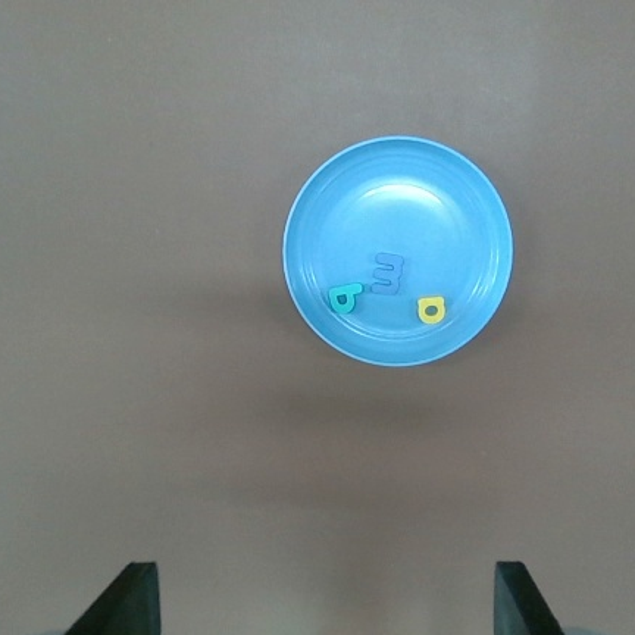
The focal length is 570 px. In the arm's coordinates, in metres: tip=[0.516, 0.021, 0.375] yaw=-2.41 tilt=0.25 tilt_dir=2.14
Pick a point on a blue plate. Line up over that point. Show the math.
Blue plate: pixel (397, 249)
Where the gripper would land: (369, 290)
Error right in the image ≈ 0.026 m
Error up in the image ≈ 0.037 m
Image right, in the arm's axes = (cos(yaw), sin(yaw)) = (cos(-2.41), sin(-2.41)) = (-0.744, -0.668)
Image up, in the arm's axes = (-sin(yaw), cos(yaw)) = (0.668, -0.744)
Move = error right * image right + error up * image up = 0.026 * (-0.744, -0.668) + 0.037 * (0.668, -0.744) = (0.005, -0.045) m
Goal = tip + move = (0.516, 0.021) + (0.005, -0.045) = (0.521, -0.024) m
Length of the move = sqrt(0.005^2 + (-0.045)^2) = 0.045 m
Lined up before moving (within 0.02 m)? 0.045 >= 0.02, so no
